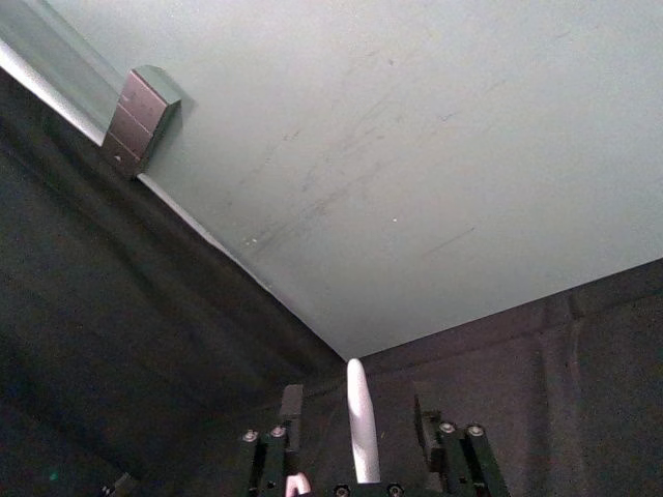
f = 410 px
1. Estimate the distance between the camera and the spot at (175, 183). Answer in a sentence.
Looking through the camera, the spot at (175, 183) is about 36.5 in away.
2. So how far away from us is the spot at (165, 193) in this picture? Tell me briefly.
The depth of the spot at (165, 193) is 37.6 in.
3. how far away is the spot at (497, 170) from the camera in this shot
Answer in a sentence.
From where the picture was taken, the spot at (497, 170) is about 25.0 in away.
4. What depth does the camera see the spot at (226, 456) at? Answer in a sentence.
The camera is separated from the spot at (226, 456) by 25.0 in.
